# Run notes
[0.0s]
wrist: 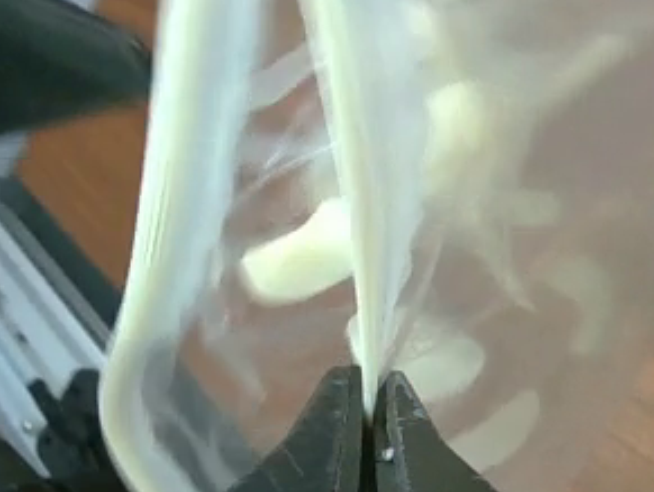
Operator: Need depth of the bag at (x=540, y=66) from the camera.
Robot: Approximately 14 inches
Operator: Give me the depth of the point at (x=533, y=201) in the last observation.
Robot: Approximately 14 inches
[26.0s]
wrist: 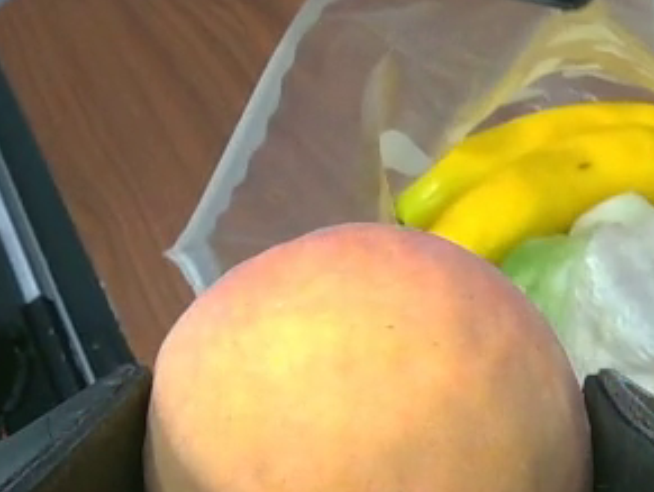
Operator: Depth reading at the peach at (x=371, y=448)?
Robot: Approximately 4 inches
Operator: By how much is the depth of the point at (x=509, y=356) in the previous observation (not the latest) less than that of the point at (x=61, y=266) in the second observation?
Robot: 7 inches
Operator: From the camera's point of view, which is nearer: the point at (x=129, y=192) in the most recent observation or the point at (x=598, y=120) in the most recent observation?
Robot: The point at (x=598, y=120) in the most recent observation
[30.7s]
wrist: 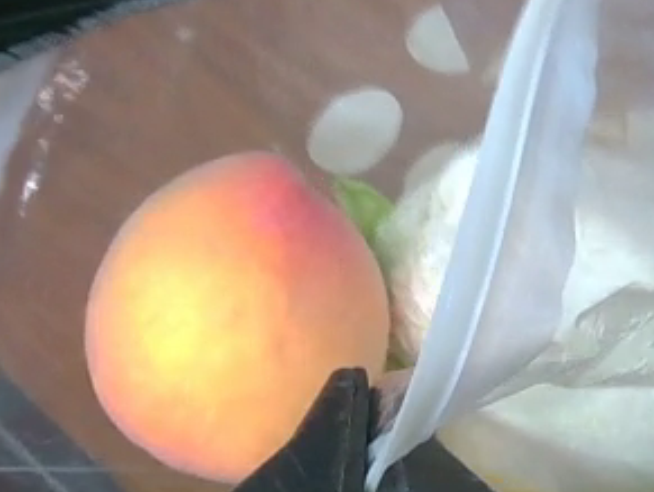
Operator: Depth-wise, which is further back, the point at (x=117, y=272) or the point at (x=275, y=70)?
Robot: The point at (x=275, y=70)
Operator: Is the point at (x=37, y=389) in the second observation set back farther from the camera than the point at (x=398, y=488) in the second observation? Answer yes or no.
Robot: Yes
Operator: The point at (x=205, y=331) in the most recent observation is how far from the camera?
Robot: Approximately 7 inches
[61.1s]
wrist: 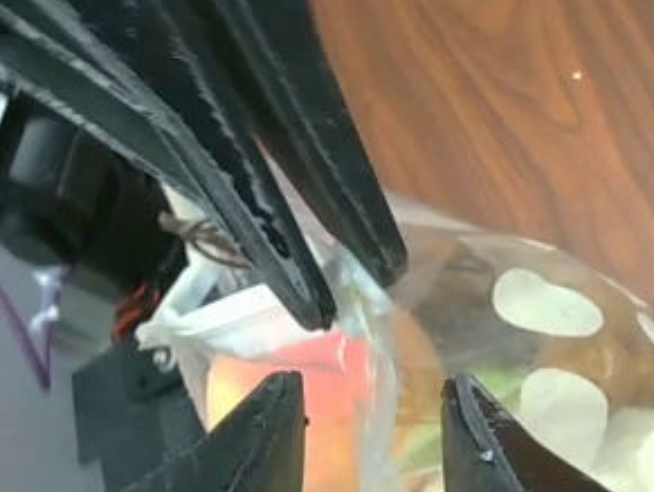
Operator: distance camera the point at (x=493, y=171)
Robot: Approximately 18 inches
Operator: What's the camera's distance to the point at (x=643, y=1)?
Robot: Approximately 18 inches
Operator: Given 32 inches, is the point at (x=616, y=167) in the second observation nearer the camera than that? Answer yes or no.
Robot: Yes
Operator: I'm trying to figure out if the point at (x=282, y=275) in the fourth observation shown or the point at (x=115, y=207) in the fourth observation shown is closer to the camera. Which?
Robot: The point at (x=282, y=275) in the fourth observation shown
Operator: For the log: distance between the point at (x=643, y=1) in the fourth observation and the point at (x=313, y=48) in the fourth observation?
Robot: Approximately 15 inches
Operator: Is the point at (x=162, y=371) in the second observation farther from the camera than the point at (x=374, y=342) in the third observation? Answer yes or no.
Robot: No
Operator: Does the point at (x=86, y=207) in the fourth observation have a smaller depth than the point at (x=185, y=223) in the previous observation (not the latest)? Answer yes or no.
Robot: No
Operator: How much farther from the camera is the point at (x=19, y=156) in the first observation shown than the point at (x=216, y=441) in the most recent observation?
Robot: 21 inches
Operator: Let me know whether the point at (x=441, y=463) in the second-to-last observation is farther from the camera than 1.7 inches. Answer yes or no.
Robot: Yes
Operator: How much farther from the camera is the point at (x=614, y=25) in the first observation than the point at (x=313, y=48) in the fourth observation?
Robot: 9 inches
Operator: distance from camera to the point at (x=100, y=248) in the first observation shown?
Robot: Approximately 22 inches
